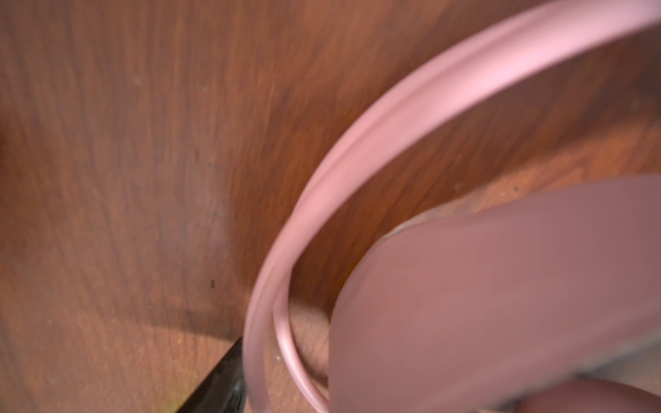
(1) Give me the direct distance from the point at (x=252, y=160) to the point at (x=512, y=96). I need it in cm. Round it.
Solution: 7 centimeters
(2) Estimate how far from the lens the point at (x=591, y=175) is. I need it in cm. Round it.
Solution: 7 centimeters
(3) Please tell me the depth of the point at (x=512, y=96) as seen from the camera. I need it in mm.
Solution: 63 millimeters
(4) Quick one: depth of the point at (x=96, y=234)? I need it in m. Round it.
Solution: 0.07 meters
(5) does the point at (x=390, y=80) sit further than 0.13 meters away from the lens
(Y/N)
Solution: N
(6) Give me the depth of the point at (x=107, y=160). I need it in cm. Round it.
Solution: 6 centimeters
